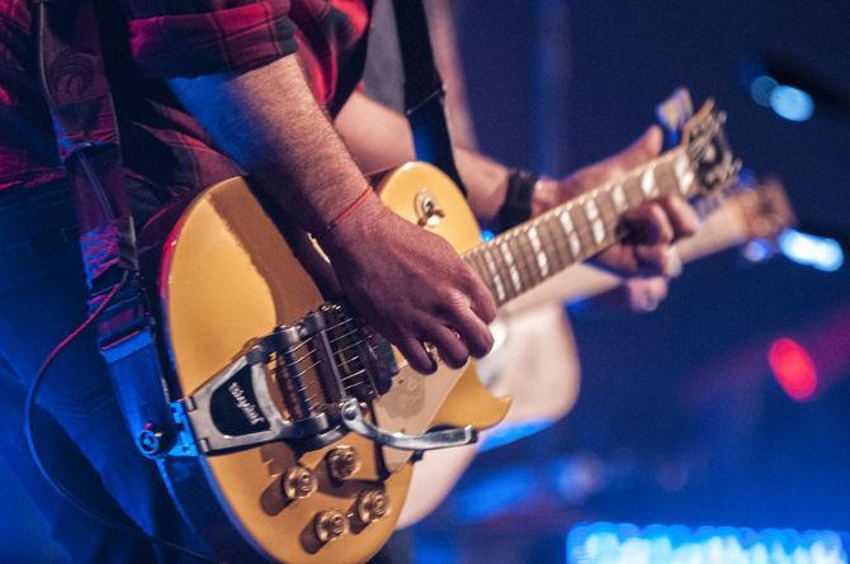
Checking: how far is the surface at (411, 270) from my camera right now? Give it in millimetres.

1731 millimetres

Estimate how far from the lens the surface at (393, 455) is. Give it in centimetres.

183.0 centimetres

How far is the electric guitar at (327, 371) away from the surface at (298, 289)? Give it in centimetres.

11.9 centimetres

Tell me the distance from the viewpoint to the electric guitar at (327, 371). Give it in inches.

68.1 inches

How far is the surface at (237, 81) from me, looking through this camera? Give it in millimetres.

1674 millimetres

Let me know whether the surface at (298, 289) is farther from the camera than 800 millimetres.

Yes

